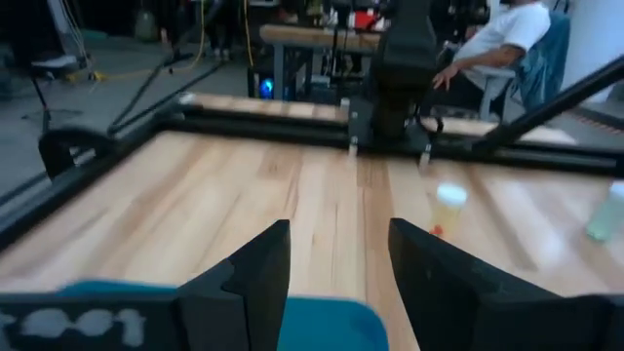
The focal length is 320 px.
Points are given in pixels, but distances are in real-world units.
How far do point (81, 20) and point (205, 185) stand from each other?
5816 millimetres

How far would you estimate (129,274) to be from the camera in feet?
0.890

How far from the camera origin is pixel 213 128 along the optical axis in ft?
1.719

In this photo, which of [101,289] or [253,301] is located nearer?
[253,301]

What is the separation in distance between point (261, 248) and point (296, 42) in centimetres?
190.7

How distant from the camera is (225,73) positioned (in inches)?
152.41

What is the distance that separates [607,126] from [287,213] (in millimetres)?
3776

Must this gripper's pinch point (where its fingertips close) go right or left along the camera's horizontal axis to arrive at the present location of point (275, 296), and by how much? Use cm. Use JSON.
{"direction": "left", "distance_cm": 2.0}

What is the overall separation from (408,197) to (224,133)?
31.1 centimetres

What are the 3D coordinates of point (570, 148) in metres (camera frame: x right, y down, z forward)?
(0.400, -0.047, 0.487)

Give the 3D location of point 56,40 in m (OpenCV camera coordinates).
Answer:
(-3.011, -1.608, 3.633)

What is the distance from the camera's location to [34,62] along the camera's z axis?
329.5 centimetres

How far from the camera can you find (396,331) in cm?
23.9

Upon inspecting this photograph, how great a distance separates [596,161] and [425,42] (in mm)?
327

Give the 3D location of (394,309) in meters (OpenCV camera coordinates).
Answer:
(0.065, 0.107, 0.256)

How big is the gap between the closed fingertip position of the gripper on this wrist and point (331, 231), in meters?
0.228

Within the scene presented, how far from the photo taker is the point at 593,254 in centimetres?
32.1

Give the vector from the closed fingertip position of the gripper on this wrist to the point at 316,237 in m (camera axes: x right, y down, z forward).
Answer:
(-0.008, 0.042, 0.216)

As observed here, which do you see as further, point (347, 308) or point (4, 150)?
point (4, 150)

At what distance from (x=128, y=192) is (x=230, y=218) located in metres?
0.138

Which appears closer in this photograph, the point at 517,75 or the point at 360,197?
the point at 360,197

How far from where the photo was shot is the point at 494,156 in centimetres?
46.9

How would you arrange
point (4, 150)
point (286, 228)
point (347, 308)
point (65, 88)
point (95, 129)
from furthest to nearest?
1. point (65, 88)
2. point (4, 150)
3. point (95, 129)
4. point (347, 308)
5. point (286, 228)

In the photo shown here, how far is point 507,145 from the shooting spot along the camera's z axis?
486mm

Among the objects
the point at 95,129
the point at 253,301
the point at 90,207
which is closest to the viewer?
the point at 253,301

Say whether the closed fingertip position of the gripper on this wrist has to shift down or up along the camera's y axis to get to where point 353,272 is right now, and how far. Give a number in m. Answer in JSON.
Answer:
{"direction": "down", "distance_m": 0.066}

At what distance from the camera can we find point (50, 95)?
3115 mm
